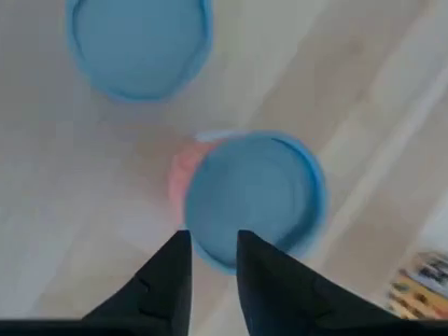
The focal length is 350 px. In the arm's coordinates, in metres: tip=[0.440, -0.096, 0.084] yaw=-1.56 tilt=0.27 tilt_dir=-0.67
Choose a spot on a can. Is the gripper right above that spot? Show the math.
Can: pixel (254, 205)
Spot straight below the gripper: (186, 220)
Error right in the image ≈ 0.030 m
Error up in the image ≈ 0.006 m
Image right, in the arm's axes = (cos(yaw), sin(yaw)) = (cos(-1.56), sin(-1.56)) = (0.011, -1.000)
Image up, in the arm's axes = (-sin(yaw), cos(yaw)) = (1.000, 0.011)
Move = error right × image right + error up × image up = 0.030 × (0.011, -1.000) + 0.006 × (1.000, 0.011) = (0.006, -0.030) m
New position = tip + move = (0.440, -0.096) + (0.006, -0.030) = (0.446, -0.126) m
Length of the move = √(0.006² + (-0.030)²) = 0.031 m
Lined up (within 0.02 m)? 0.031 ≥ 0.02, so no
